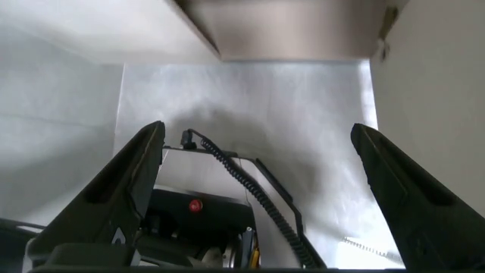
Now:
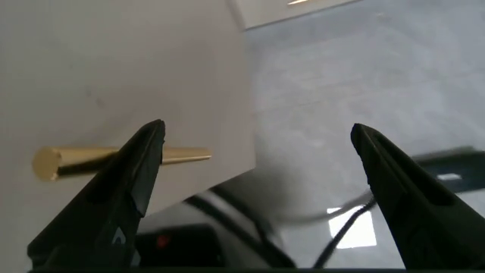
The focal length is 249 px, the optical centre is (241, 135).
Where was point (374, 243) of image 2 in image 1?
out of view
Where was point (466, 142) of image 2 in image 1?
out of view
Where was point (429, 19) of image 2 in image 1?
out of view
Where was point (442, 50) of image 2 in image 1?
out of view
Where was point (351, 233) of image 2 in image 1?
out of view
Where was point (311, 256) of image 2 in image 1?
out of view
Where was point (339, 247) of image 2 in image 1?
out of view
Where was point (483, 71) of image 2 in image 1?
out of view
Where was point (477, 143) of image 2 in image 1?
out of view
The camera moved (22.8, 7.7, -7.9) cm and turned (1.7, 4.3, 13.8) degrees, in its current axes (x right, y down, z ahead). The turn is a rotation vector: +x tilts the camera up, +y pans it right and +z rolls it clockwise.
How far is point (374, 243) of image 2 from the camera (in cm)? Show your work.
Match in image 1: out of view, so can't triangulate
Depth ≈ 73.4 cm
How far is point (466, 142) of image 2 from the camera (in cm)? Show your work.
Match in image 1: out of view, so can't triangulate
Depth ≈ 69.2 cm
